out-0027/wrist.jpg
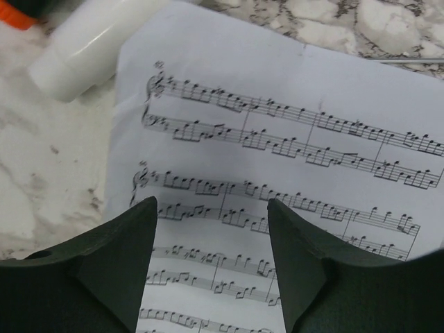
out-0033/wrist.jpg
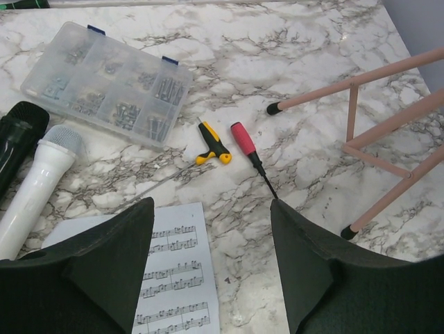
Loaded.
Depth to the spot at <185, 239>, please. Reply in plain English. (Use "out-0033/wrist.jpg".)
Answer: That's 15 inches.
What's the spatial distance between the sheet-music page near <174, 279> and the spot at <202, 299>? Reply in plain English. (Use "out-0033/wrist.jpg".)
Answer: About 2 inches, straight-line.
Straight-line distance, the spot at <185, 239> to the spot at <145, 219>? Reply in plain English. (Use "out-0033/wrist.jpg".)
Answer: It's about 11 inches.
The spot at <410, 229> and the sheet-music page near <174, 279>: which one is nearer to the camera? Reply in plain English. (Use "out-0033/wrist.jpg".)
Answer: The sheet-music page near <174, 279> is closer.
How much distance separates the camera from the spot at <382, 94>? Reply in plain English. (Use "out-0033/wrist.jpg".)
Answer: Looks like 23 inches.
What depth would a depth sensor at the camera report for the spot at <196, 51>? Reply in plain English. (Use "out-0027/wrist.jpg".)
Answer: That's 6 inches.
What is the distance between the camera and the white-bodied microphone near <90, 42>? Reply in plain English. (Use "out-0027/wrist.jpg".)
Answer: Its depth is about 5 inches.
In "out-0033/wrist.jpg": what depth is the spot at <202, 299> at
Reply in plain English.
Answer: Somewhere near 15 inches.
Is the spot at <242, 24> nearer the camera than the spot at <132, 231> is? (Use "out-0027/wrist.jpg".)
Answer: no
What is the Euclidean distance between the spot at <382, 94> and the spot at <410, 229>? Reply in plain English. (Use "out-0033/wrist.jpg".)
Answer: approx 11 inches
